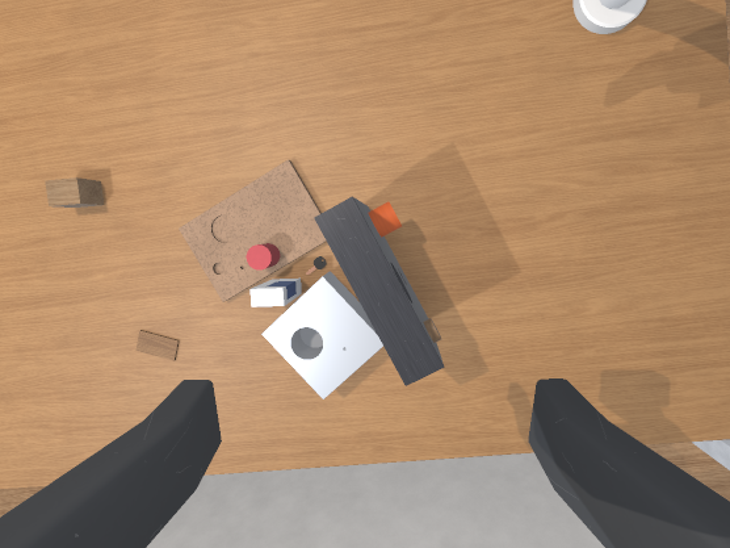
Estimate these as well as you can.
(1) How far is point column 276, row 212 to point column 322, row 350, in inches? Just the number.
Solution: 9
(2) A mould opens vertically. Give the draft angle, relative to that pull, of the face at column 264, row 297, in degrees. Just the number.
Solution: 90
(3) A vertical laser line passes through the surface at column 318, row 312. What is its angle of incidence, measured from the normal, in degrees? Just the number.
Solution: 0
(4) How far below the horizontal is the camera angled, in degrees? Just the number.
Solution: 81
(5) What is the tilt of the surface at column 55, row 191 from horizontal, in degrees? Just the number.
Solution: 0
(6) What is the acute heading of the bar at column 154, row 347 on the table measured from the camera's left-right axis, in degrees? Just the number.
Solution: 14
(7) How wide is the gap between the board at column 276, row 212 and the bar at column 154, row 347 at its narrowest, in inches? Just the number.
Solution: 4
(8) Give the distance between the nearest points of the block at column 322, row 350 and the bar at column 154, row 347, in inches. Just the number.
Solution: 6
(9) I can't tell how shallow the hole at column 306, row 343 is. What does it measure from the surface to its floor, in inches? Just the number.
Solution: 2
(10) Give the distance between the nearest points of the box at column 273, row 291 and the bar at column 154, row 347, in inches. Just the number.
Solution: 7
